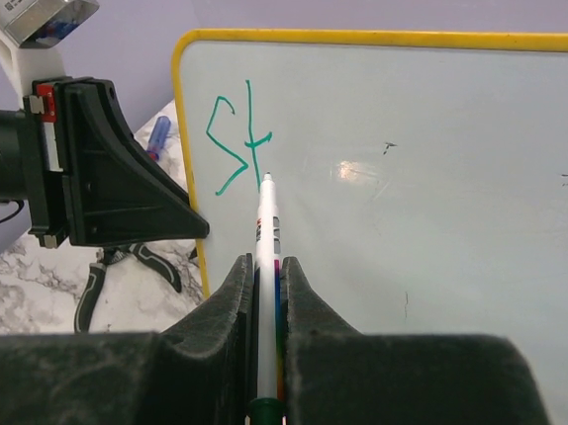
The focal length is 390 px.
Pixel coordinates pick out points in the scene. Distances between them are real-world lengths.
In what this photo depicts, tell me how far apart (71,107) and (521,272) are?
24.3 cm

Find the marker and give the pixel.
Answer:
(267, 223)

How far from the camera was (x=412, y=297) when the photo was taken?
204 millimetres

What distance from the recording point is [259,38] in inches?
7.55

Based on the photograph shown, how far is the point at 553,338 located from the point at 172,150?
549mm

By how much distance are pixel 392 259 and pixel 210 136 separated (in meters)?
0.129

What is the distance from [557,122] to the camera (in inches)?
5.52

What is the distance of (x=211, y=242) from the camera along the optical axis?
0.278m

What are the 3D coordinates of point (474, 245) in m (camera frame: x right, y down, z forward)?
(0.087, 0.015, 0.175)

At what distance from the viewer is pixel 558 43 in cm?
13.2

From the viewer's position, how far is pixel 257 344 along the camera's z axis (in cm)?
10.3

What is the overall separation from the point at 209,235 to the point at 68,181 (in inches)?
3.72

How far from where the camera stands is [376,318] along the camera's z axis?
0.224 meters

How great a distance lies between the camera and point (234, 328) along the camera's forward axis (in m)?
0.083

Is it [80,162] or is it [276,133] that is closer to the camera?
[276,133]

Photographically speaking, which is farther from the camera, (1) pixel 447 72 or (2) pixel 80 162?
(2) pixel 80 162

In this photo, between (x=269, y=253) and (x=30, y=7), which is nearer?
(x=269, y=253)

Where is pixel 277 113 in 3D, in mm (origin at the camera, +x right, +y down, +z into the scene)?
(-3, -52, 204)

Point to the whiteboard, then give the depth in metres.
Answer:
[444,204], 0.175 metres
